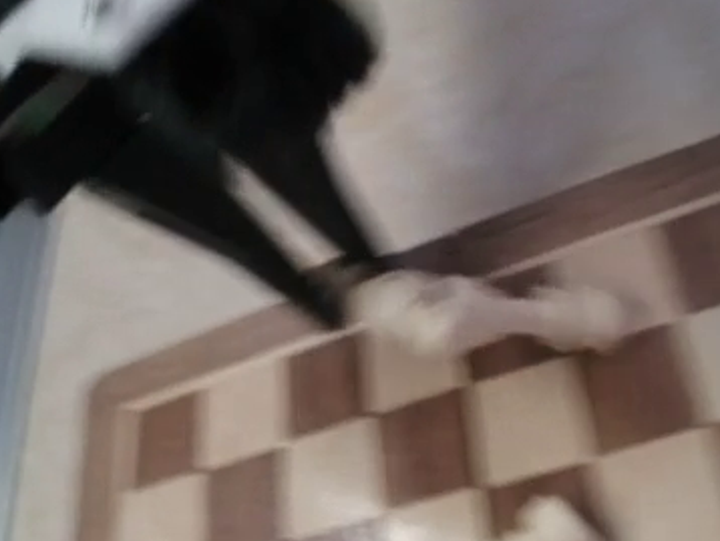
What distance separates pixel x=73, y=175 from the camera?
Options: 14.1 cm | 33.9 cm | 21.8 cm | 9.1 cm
21.8 cm
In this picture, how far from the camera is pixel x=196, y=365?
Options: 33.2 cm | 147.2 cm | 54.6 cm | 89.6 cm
33.2 cm
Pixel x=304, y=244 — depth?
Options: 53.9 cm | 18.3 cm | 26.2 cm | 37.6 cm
37.6 cm
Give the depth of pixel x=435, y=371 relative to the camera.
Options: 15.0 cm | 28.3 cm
28.3 cm
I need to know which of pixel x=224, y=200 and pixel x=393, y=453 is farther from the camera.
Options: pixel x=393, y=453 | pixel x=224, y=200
pixel x=393, y=453
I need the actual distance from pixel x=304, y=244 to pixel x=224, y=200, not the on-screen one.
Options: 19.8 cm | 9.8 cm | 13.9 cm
13.9 cm
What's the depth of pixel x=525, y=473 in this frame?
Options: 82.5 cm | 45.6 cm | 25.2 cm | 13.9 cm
25.2 cm
